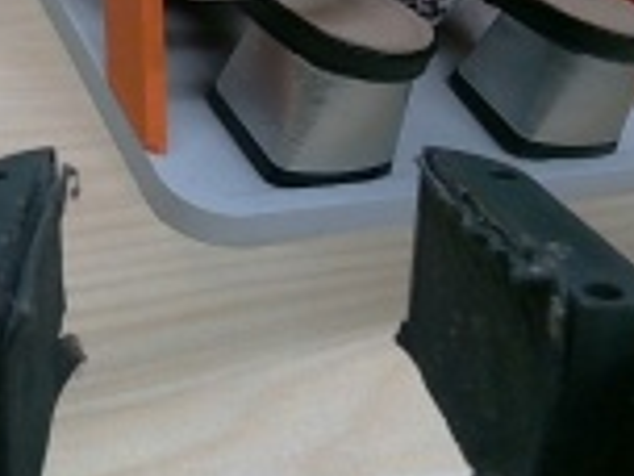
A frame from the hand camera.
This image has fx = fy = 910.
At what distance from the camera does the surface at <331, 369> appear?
9.9 inches or so.
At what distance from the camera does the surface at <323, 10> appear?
10.7 inches or so.
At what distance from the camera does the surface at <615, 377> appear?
3.1 inches or so.
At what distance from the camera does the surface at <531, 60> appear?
13.3 inches or so.
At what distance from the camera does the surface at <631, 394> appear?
3.1 inches or so.
